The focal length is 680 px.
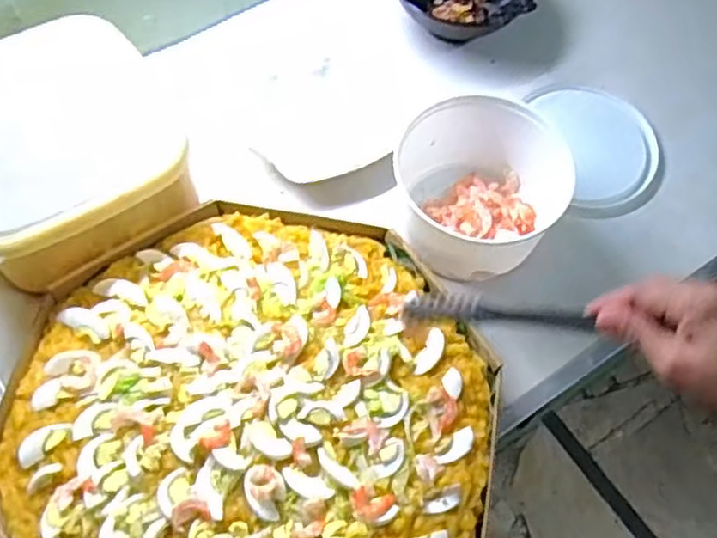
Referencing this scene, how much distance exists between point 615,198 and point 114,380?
0.531 meters

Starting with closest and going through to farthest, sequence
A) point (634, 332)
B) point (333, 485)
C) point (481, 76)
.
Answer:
point (634, 332), point (333, 485), point (481, 76)

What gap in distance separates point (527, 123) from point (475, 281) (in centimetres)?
16.3

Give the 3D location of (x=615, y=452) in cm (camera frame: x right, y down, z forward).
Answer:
(50.2, 35.9, 129.1)

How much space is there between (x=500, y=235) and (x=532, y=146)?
9.3 centimetres

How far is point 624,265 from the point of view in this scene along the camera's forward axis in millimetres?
704

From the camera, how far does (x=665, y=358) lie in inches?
15.38

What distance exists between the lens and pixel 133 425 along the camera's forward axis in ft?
1.815

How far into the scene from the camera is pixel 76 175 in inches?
25.54

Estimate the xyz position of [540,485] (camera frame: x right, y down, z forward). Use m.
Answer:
(0.348, 0.414, 1.262)

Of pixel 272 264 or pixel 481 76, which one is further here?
pixel 481 76

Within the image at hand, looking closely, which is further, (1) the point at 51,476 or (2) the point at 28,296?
(2) the point at 28,296

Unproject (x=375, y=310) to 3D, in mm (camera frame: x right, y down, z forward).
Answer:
(16, 40, 623)

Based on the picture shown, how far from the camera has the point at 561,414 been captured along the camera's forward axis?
132.8 cm

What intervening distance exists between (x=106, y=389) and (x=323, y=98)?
15.01 inches

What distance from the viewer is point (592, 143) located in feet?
2.465

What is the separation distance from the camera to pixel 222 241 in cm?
64.7

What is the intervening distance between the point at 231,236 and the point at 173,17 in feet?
0.988

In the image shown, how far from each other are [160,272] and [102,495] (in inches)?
7.83

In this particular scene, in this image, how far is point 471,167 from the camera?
2.394 feet

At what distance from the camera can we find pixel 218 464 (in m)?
0.540

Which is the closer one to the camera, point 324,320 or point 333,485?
point 333,485

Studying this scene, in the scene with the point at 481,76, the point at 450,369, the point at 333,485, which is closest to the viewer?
the point at 333,485
